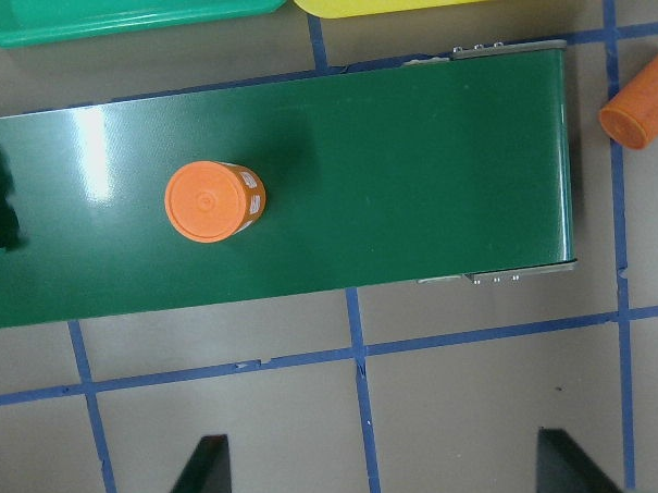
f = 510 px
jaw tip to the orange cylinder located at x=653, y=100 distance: 36.0 cm.
